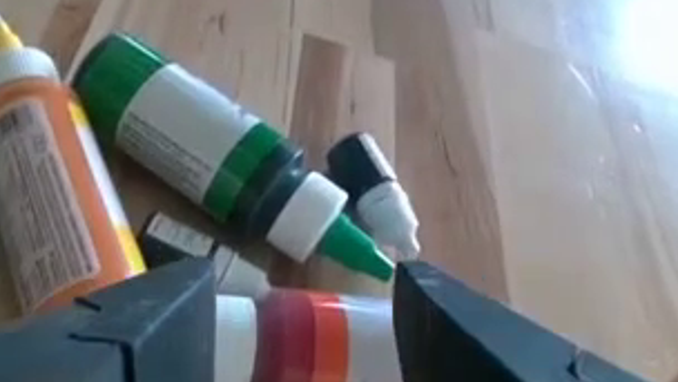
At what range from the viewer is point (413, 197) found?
283mm

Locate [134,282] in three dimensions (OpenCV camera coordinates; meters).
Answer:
(-0.027, 0.012, 0.092)

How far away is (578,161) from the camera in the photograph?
33.5 centimetres

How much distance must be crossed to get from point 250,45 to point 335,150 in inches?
2.80

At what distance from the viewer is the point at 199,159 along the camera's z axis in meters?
0.219

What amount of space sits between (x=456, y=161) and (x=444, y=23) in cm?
9.6

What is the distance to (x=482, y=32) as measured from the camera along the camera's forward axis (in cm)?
37.6

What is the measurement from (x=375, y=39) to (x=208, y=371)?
26.5cm

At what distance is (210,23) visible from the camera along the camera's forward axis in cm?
30.6

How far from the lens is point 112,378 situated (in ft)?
0.196

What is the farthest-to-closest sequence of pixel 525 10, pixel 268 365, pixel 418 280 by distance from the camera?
pixel 525 10, pixel 268 365, pixel 418 280

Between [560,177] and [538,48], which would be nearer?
[560,177]

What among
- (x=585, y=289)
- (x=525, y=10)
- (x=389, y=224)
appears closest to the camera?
(x=389, y=224)

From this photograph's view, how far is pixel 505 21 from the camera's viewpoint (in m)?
0.390

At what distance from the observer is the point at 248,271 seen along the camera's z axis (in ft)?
0.710

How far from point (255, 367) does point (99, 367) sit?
0.132m

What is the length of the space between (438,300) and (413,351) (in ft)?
0.033

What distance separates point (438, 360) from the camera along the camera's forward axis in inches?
3.54

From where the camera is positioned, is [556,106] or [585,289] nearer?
[585,289]

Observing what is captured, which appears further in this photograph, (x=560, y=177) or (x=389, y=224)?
(x=560, y=177)

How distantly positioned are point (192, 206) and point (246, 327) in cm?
6.6

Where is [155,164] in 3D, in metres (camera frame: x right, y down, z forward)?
(-0.058, -0.008, 0.224)

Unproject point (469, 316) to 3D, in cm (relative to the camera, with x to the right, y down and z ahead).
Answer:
(1.5, 1.4, 8.7)
